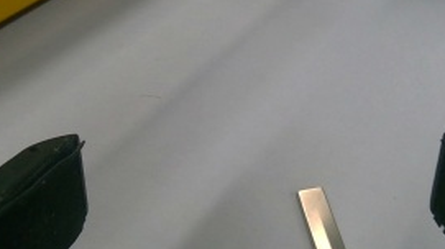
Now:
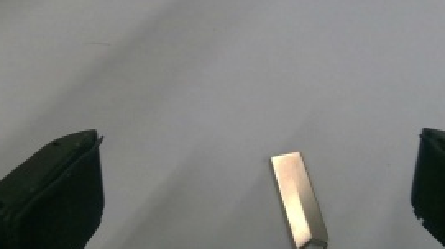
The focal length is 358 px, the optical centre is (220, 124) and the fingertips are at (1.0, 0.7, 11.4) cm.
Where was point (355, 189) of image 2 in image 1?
[370, 218]
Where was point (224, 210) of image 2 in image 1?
[259, 235]
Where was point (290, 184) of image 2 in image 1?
[315, 213]
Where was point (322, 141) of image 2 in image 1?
[341, 179]
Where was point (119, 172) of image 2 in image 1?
[169, 206]
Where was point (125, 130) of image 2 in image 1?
[173, 170]
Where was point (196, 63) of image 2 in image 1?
[232, 112]
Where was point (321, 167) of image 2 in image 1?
[340, 200]
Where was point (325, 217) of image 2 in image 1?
[345, 240]
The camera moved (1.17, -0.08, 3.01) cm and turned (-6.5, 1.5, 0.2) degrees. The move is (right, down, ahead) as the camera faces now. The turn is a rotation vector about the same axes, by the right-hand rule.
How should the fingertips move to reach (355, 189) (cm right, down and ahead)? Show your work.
Same point in image 1: (370, 218)
Lens distortion: small, but the shift is too small to rely on once the turn is undone
Estimated depth ≈ 13.3 cm
Right of the camera = (x − centre x) × depth / focal length = (355 − 220) × 13.3 / 358 = 5.0 cm
Down from the camera = (y − centre y) × depth / focal length = (189 − 124) × 13.3 / 358 = 2.4 cm
Offset = (right, down, depth) − fingertips = (5.0, 2.4, 13.3) − (1.0, 0.7, 11.4) = (4.0, 1.7, 1.9) cm
If I closed now, would that point be between the fingertips? no
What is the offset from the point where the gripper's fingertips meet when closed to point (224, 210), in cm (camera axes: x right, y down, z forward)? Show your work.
Same point in image 1: (259, 235)
Lens distortion: small
With the camera's turn undone = (259, 235) rotated by (6.5, -1.5, -0.2) degrees = (249, 191)
Parallax in x = 249 − 224 = 25 px
Pixels from centre = 249 − 220 = 29 px
Depth = (focal length × move right − pixels from centre × move ahead) / parallax = (358 × 1.17 − 29 × 3.01) / 25 = (418.86 − 87.29) / 25 = 331.57 / 25 = 13.3 cm
Right of the camera = (x − centre x) × depth / focal length = (224 − 220) × 13.3 / 358 = 0.1 cm
Down from the camera = (y − centre y) × depth / focal length = (210 − 124) × 13.3 / 358 = 3.2 cm
Offset = (right, down, depth) − fingertips = (0.1, 3.2, 13.3) − (1.0, 0.7, 11.4) = (-0.9, 2.5, 1.9) cm
If I closed now, would that point be between the fingertips? no
